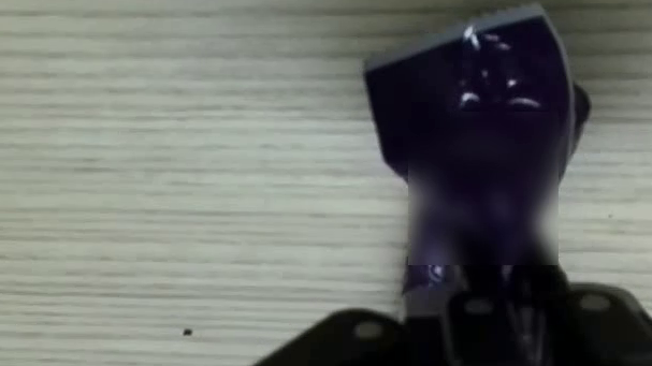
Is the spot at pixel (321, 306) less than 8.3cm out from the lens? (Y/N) N
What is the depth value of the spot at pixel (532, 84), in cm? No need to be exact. 14
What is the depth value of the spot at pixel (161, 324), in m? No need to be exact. 0.21
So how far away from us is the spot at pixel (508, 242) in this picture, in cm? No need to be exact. 14
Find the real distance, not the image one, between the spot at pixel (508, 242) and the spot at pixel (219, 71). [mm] 77
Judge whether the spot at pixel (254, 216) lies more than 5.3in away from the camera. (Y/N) Y
